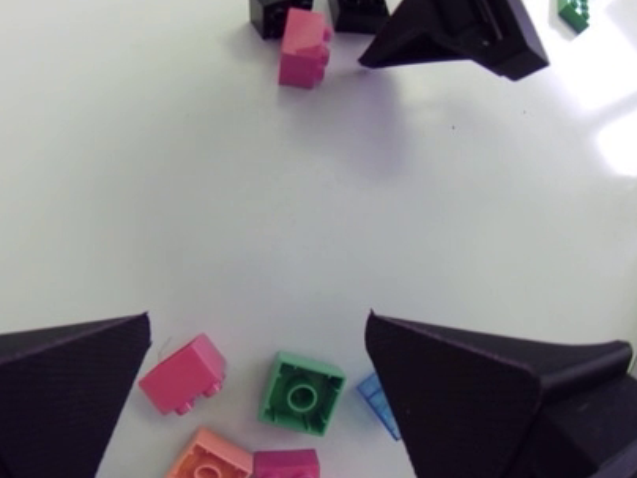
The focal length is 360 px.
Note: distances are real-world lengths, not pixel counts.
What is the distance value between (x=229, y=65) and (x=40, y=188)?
0.130m

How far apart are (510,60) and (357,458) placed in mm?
197

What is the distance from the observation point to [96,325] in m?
0.075

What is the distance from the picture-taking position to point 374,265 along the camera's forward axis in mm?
181

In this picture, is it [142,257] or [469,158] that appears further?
[469,158]

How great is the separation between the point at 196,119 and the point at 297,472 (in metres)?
0.187

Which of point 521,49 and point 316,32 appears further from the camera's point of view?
point 316,32

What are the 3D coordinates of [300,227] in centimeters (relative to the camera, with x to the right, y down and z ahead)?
(-0.9, -0.5, 17.7)

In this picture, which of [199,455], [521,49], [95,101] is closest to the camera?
[521,49]

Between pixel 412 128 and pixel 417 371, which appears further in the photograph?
pixel 412 128

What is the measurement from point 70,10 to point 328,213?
22.8 centimetres

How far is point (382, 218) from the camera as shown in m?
0.184

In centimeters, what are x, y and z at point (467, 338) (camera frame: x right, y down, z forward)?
(3.4, 2.2, 7.4)

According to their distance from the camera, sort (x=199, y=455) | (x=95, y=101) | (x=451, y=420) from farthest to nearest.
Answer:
(x=95, y=101) → (x=199, y=455) → (x=451, y=420)

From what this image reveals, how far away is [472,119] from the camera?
7.87 inches

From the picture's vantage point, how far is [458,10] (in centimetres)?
11.0

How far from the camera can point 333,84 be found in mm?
187

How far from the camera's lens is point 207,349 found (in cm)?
14.9

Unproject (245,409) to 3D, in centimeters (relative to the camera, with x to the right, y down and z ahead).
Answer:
(-3.4, 8.6, 16.4)

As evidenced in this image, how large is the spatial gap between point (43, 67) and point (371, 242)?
9.14 inches

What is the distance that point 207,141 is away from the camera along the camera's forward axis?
0.174 meters

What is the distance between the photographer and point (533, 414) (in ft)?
0.153

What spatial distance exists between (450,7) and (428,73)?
0.285 ft
